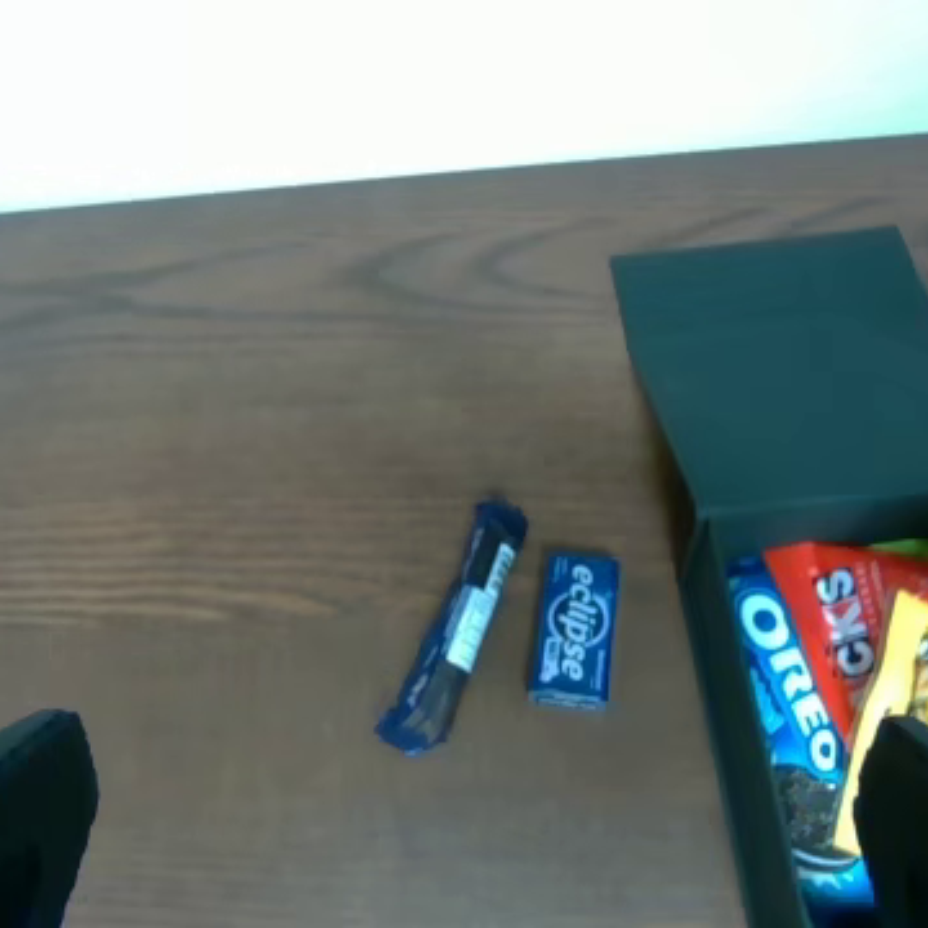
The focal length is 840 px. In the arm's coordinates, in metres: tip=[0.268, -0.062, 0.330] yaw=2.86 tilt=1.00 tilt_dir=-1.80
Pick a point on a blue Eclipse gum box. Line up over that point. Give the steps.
Blue Eclipse gum box: at (583, 576)
Where the gripper would land: (512, 918)
Error right in the picture ≈ 0.040 m
Error up in the picture ≈ 0.160 m
Picture right, in the arm's axes = (cos(yaw), sin(yaw)) = (cos(2.86), sin(2.86)) = (-0.961, 0.278)
Picture up, in the arm's axes = (-sin(yaw), cos(yaw)) = (-0.278, -0.961)
Move = error right × picture right + error up × picture up = 0.040 × (-0.961, 0.278) + 0.160 × (-0.278, -0.961) = (-0.083, -0.143) m
New position = tip + move = (0.268, -0.062) + (-0.083, -0.143) = (0.185, -0.205) m
Distance to move = √((-0.083)² + (-0.143)²) = 0.165 m
Lined up already (within 0.02 m)? 0.165 ≥ 0.02, so no
